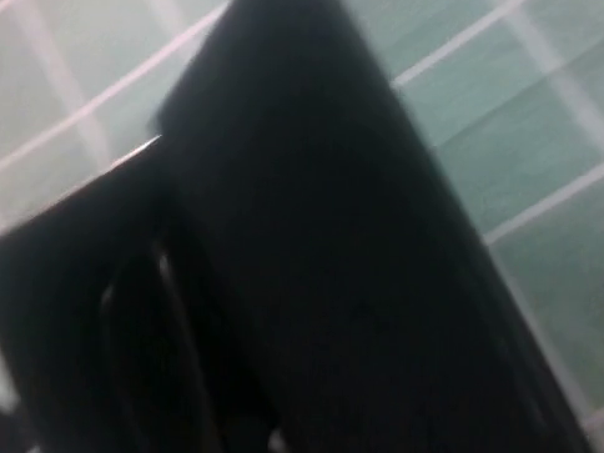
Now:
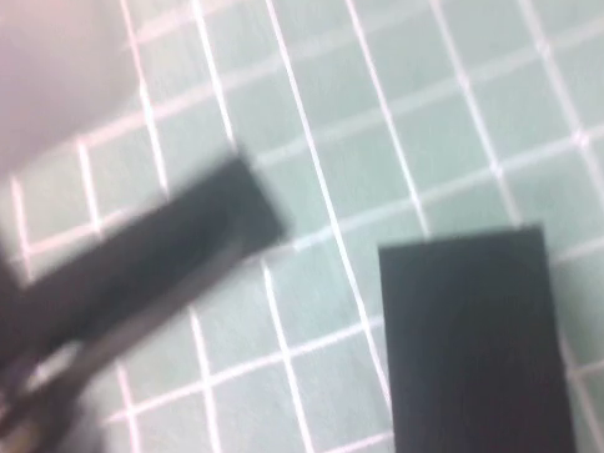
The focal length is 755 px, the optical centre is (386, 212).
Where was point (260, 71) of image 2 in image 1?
out of view
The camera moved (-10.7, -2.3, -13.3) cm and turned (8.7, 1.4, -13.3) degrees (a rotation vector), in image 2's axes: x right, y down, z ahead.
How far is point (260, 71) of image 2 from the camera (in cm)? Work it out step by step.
In image 1: out of view, so can't triangulate
Estimated depth: about 43.9 cm
